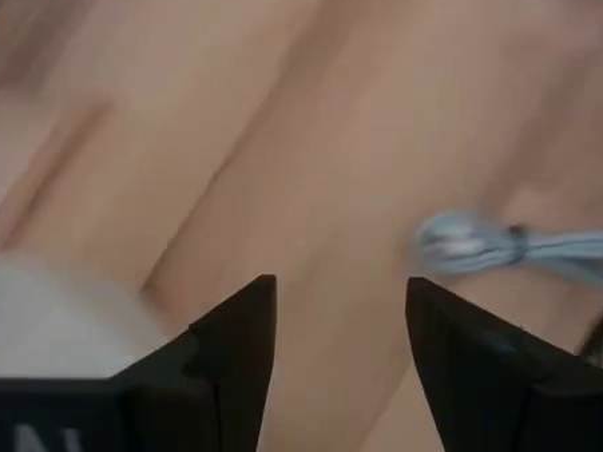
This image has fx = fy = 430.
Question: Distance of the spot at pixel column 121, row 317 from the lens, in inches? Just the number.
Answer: 9.1

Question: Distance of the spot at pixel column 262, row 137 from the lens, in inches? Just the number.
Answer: 9.3

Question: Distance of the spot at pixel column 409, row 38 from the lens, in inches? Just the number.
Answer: 9.3

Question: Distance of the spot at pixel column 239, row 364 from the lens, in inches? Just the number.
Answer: 2.7

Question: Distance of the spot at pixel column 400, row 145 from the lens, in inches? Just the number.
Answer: 9.2

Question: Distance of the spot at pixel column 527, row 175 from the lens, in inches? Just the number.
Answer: 9.0

